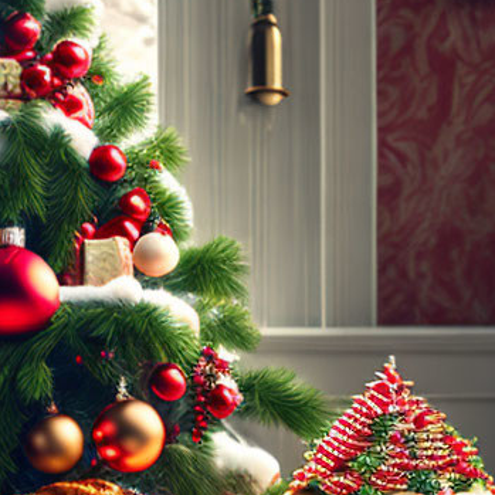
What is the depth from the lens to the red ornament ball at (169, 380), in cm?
198.4
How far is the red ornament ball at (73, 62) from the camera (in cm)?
205.1
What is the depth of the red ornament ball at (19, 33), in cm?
203.1
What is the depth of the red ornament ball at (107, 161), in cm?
201.8
